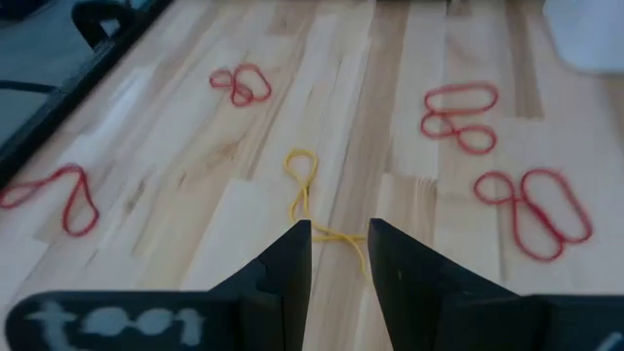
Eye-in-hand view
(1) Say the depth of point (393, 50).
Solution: ~0.358 m
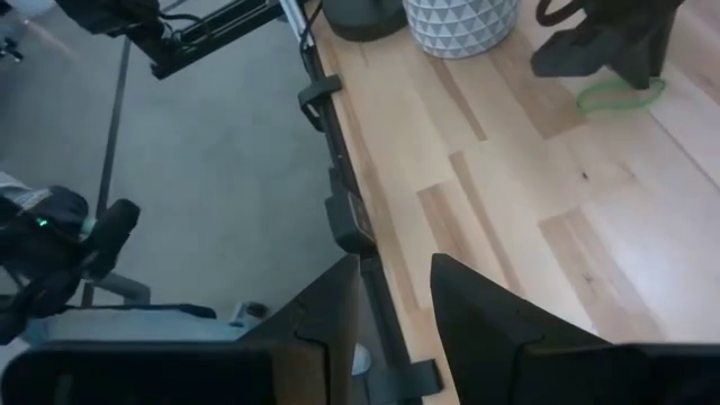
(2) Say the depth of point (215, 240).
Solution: ~1.618 m
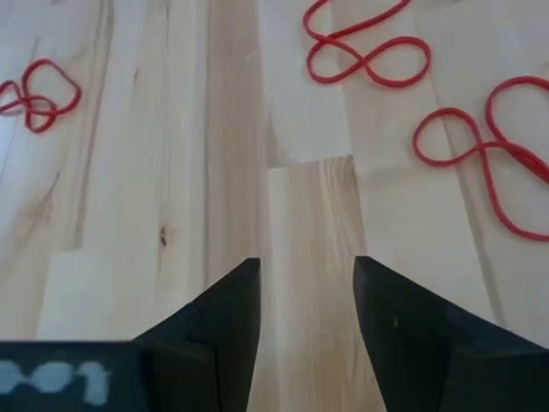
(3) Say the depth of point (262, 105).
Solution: ~0.209 m
